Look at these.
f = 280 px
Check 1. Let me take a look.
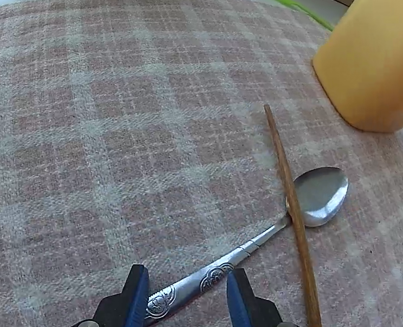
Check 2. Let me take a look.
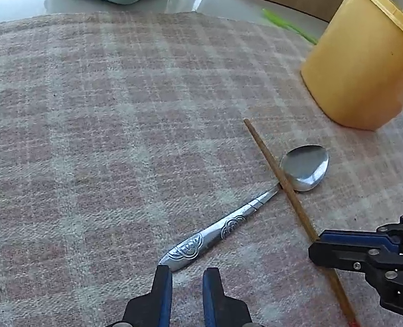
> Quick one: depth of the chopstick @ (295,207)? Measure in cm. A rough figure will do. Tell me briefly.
In camera coordinates, the chopstick @ (295,207) has a depth of 20cm.
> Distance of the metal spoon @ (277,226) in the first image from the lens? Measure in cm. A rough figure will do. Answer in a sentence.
The depth at the metal spoon @ (277,226) in the first image is 16cm.
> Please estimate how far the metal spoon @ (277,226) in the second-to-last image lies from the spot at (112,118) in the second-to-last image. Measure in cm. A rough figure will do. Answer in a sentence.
The distance separating the metal spoon @ (277,226) in the second-to-last image and the spot at (112,118) in the second-to-last image is roughly 11cm.
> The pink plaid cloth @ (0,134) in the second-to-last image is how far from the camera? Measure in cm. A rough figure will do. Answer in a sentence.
The distance between the lens and the pink plaid cloth @ (0,134) in the second-to-last image is 12cm.
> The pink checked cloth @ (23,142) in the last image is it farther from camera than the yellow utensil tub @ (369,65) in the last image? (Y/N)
N
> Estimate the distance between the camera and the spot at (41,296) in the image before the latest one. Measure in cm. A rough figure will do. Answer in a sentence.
The depth of the spot at (41,296) in the image before the latest one is 10cm.
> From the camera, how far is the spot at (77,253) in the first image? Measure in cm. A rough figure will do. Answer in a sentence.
The picture puts the spot at (77,253) in the first image at a depth of 11cm.
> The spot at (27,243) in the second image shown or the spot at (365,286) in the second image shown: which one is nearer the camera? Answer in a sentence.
Out of the spot at (27,243) in the second image shown and the spot at (365,286) in the second image shown, closest to the camera is the spot at (27,243) in the second image shown.
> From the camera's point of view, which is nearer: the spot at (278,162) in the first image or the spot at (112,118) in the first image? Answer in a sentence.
Of the spot at (278,162) in the first image and the spot at (112,118) in the first image, the shallower in depth is the spot at (112,118) in the first image.
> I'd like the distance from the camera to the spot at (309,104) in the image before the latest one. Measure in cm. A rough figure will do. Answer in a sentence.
The camera is separated from the spot at (309,104) in the image before the latest one by 22cm.
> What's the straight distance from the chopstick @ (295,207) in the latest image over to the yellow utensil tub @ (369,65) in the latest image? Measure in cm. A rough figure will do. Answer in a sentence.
Measured in 3D, the distance from the chopstick @ (295,207) in the latest image to the yellow utensil tub @ (369,65) in the latest image is 15cm.
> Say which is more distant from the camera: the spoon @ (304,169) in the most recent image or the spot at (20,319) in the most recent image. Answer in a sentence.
As for the spoon @ (304,169) in the most recent image and the spot at (20,319) in the most recent image, the farther away is the spoon @ (304,169) in the most recent image.
